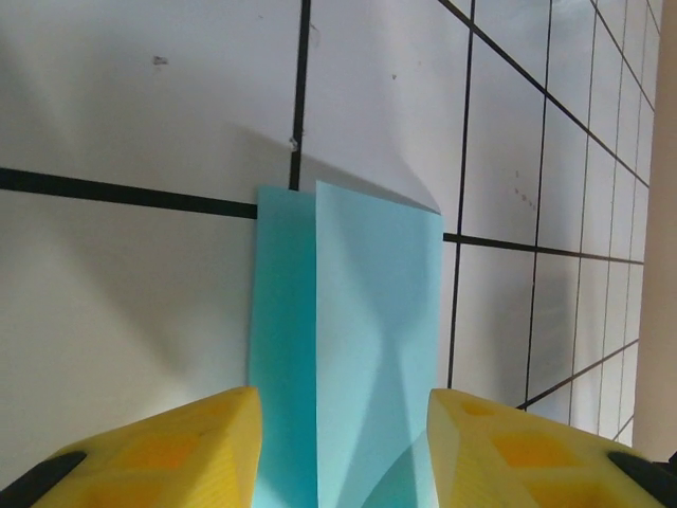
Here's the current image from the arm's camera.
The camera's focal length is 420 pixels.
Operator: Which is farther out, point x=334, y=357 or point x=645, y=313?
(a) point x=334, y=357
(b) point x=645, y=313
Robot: (b) point x=645, y=313
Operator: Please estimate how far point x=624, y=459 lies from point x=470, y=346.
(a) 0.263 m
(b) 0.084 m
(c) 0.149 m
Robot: (c) 0.149 m
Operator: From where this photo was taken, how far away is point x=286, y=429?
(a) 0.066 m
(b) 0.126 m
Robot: (b) 0.126 m
